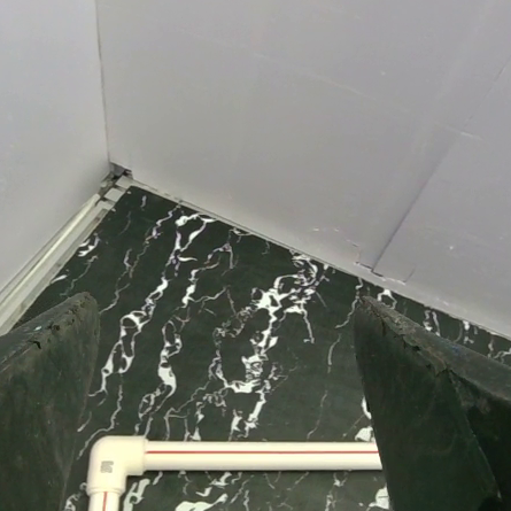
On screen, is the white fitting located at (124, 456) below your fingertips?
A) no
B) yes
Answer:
B
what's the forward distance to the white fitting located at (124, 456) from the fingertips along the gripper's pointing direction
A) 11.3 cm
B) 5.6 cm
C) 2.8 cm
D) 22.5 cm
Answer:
B
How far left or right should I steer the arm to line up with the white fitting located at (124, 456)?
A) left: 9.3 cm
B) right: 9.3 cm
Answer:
A
